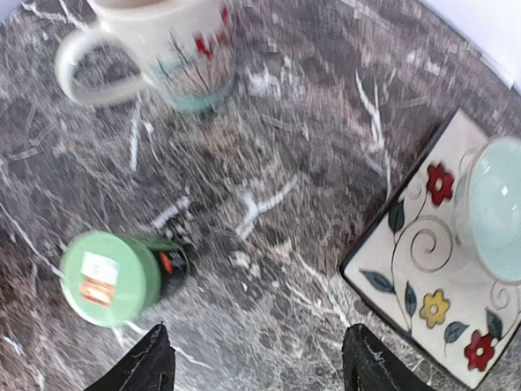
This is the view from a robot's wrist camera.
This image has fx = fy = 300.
Input: Of the two objects the pale green bowl at (504,200) and the cream mug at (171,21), which is at the greater distance from the gripper's fingertips?
Output: the pale green bowl
Input: Out of reach or not: with a 0.06 m straight-line reach from the fingertips, is the green canister out of reach?
Output: yes
